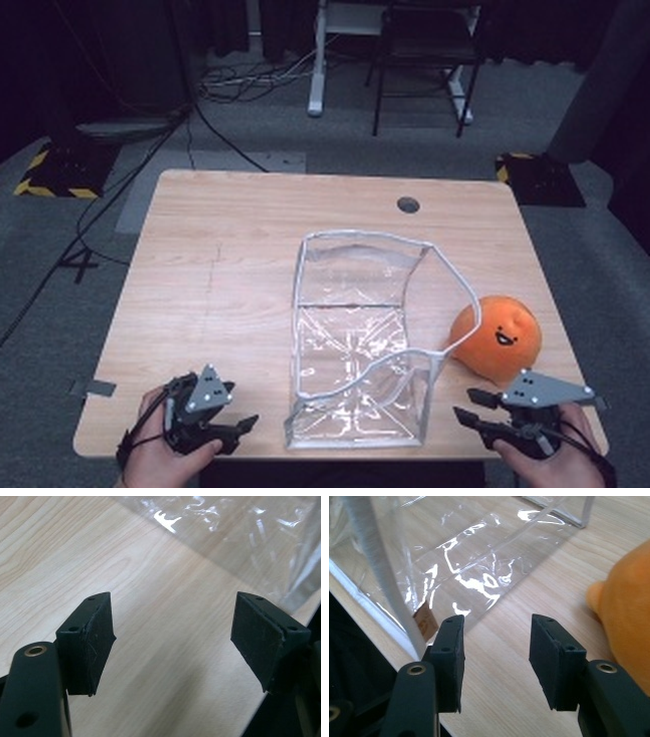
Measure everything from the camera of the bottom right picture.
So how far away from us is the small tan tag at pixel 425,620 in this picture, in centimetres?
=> About 15.3 centimetres.
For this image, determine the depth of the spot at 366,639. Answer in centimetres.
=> About 21.0 centimetres.
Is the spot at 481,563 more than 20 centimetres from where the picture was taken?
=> Yes.
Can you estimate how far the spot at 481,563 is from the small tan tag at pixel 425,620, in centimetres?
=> About 11.1 centimetres.
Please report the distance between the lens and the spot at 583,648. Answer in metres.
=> About 0.073 metres.
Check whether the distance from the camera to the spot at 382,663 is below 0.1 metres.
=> No.
